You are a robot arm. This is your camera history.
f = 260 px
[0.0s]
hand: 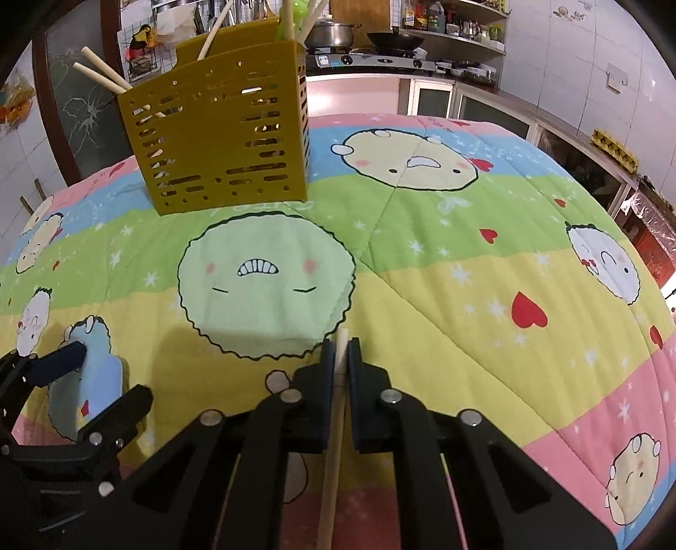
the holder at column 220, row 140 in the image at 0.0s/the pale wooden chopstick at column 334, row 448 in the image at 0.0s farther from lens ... The holder
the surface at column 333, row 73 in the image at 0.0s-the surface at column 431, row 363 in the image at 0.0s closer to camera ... The surface at column 431, row 363 in the image at 0.0s
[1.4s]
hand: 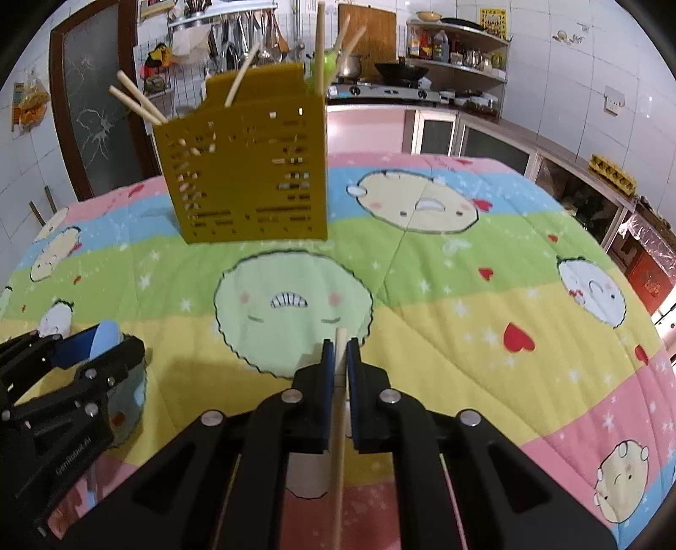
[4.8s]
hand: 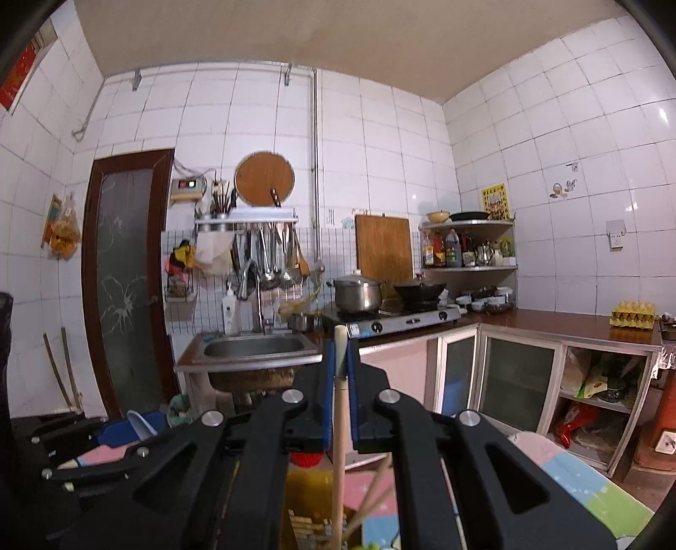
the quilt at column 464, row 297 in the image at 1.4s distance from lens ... 17.9 cm
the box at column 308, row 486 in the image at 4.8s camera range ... 15.3 cm
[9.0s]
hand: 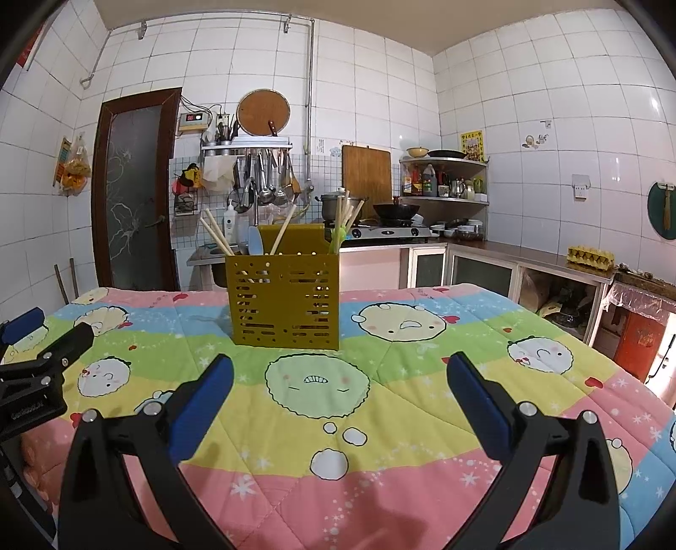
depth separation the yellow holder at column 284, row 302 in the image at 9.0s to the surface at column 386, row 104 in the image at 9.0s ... 149.8 cm
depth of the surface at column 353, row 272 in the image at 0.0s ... 15.3 cm
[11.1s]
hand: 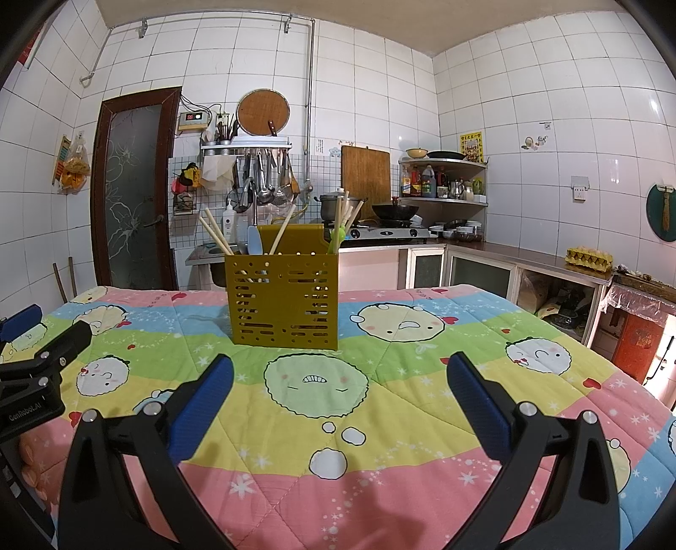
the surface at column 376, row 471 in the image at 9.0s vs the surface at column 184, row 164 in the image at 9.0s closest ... The surface at column 376, row 471 in the image at 9.0s
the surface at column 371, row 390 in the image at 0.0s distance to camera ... 8.3 cm
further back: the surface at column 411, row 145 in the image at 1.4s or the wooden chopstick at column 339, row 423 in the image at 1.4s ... The surface at column 411, row 145 in the image at 1.4s
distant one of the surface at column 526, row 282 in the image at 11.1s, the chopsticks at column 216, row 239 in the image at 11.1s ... The surface at column 526, row 282 in the image at 11.1s
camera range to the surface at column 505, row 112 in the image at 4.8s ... 144.5 cm
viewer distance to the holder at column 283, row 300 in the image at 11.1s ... 33.4 cm
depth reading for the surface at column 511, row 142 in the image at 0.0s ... 28.4 cm
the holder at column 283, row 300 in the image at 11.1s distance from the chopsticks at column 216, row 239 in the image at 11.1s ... 12.0 cm
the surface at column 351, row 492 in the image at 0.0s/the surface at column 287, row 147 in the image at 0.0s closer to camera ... The surface at column 351, row 492 in the image at 0.0s
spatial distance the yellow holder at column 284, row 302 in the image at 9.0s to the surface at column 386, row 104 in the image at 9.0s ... 217.3 cm
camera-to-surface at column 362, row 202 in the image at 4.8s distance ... 171.4 cm
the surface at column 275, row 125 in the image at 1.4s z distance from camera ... 16.8 cm
